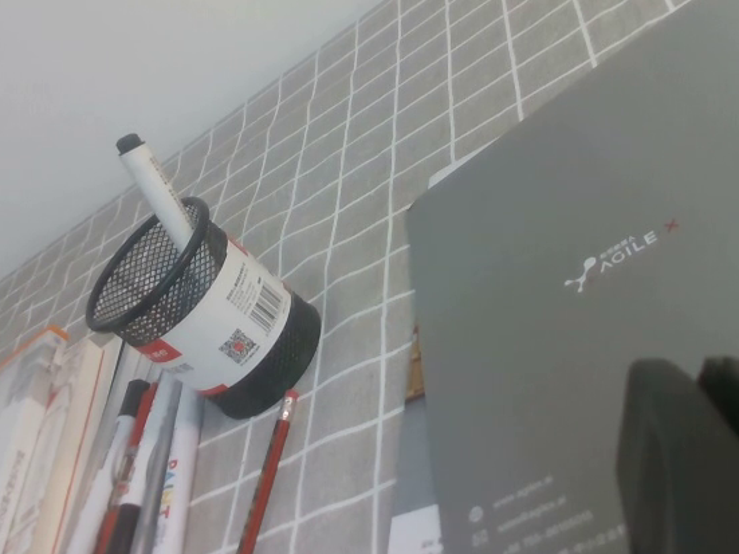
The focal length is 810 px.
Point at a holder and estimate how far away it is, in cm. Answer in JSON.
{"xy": [212, 313], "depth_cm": 39.3}
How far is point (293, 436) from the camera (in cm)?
41.6
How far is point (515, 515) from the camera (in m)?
0.290
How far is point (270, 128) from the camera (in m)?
0.701
